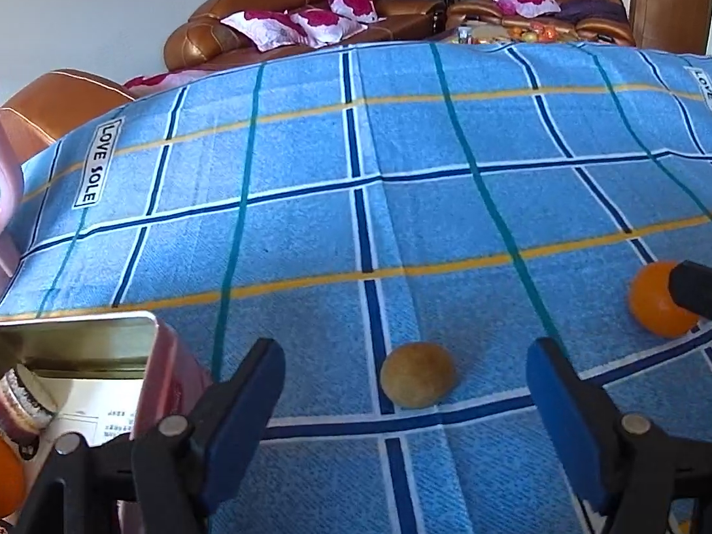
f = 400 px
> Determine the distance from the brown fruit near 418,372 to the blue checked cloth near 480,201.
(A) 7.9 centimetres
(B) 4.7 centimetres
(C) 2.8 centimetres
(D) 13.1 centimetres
(D) 13.1 centimetres
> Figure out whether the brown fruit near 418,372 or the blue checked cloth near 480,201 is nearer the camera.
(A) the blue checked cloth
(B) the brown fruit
(B) the brown fruit
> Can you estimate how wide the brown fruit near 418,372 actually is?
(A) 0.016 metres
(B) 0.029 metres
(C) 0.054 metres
(B) 0.029 metres
